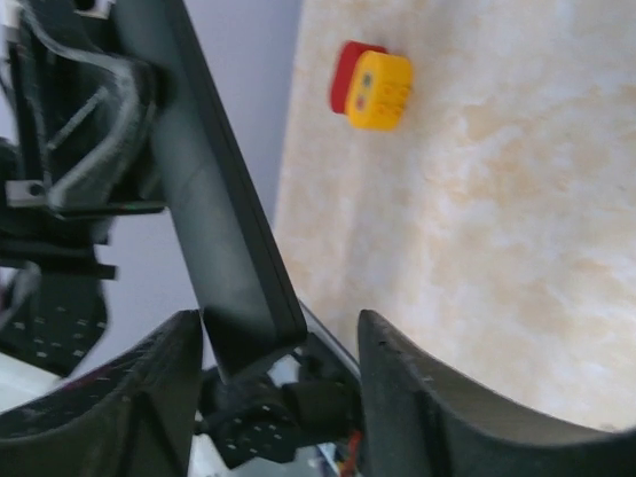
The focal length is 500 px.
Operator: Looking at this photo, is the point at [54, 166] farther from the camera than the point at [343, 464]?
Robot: no
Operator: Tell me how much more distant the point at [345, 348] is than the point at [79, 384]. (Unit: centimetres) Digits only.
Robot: 42.1
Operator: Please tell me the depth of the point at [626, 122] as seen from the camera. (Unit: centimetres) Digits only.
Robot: 25.9
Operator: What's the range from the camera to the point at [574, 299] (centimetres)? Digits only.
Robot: 28.4
